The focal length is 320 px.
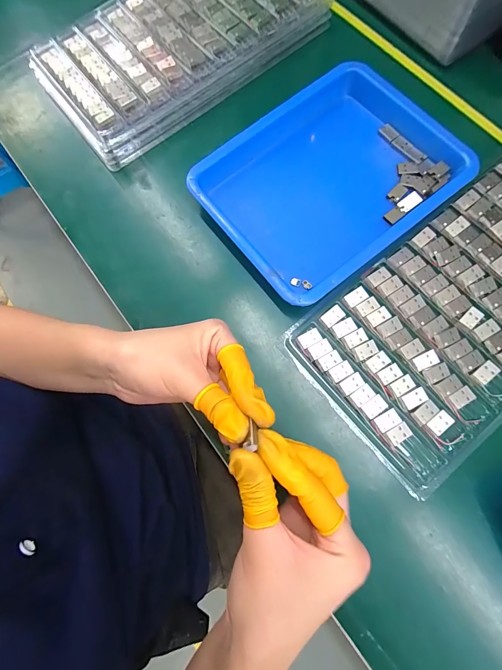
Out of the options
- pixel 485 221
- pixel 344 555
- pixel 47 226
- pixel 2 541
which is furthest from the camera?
pixel 47 226

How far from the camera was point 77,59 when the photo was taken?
1.126 ft

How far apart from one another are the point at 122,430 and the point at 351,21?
51.9cm

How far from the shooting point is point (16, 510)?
0.672ft

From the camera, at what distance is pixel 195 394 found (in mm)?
197

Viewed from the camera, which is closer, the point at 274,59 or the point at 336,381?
the point at 336,381

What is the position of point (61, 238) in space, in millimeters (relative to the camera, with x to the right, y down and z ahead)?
(-660, -336, 1113)

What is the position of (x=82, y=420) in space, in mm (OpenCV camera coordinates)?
(-181, 91, 343)

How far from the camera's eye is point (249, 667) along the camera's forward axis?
0.520ft

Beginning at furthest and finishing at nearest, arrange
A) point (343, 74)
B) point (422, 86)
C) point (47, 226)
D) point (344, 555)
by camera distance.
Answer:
1. point (47, 226)
2. point (422, 86)
3. point (343, 74)
4. point (344, 555)

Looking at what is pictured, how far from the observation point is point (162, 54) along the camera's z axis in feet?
1.08

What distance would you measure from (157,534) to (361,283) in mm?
321

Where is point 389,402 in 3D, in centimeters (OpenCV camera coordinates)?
(11.0, 5.4, 25.5)

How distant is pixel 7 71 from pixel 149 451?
1.574ft

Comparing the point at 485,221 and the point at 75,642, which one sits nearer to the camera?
the point at 75,642

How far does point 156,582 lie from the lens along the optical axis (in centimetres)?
31.6

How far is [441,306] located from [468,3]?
277 millimetres

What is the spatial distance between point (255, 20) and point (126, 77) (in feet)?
0.49

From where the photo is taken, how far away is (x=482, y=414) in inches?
9.81

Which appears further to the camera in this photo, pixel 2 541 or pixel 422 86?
pixel 422 86

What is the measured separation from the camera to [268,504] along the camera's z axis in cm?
17.3

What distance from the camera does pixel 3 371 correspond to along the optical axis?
26.8 cm

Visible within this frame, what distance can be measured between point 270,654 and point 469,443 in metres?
0.19
